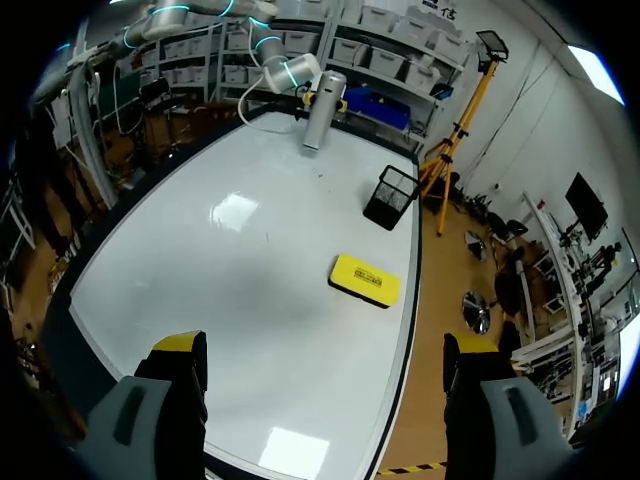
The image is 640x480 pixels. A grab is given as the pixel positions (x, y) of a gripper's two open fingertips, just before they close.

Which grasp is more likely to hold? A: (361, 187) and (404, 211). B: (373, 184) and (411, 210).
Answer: B

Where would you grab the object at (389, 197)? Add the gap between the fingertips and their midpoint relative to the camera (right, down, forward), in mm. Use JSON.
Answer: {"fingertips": [[376, 179], [415, 202]], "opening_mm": 90, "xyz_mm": [142, -108, 395]}

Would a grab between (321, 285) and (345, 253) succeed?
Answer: No

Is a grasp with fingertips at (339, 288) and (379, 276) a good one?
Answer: No

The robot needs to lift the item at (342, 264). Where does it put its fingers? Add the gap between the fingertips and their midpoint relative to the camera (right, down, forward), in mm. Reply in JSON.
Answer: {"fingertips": [[368, 313], [380, 267]], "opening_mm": 90, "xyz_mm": [80, 72, 328]}

